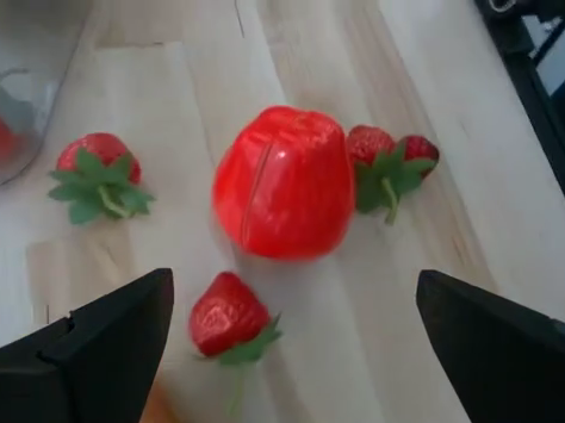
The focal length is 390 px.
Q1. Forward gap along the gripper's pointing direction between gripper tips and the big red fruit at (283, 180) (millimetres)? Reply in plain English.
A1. Ignoring sideways offset, the big red fruit at (283, 180) is ahead of the fingertips along the tool axis by 38 millimetres.

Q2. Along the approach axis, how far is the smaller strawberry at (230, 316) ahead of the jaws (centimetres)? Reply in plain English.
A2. Looking down the gripper's axis, the fingertips are behind the smaller strawberry at (230, 316) by 2.8 centimetres.

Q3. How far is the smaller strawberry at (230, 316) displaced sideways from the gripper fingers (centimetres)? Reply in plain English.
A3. The arm's lateral step to align the jaws with the smaller strawberry at (230, 316) is 2.2 centimetres left.

